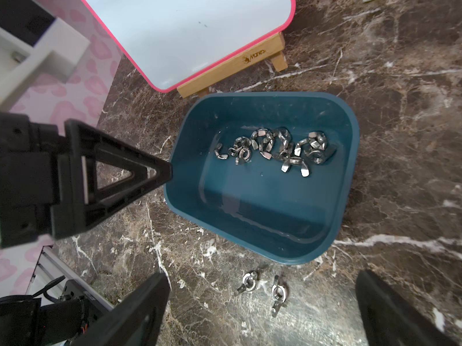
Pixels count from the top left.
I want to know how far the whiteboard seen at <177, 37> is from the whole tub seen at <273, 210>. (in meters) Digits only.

0.282

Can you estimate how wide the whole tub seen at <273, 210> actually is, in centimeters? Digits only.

16.4

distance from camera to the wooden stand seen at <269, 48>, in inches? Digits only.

10.6

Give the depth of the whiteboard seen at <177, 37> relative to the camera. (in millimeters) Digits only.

296

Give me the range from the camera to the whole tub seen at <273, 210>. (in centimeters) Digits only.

26.0

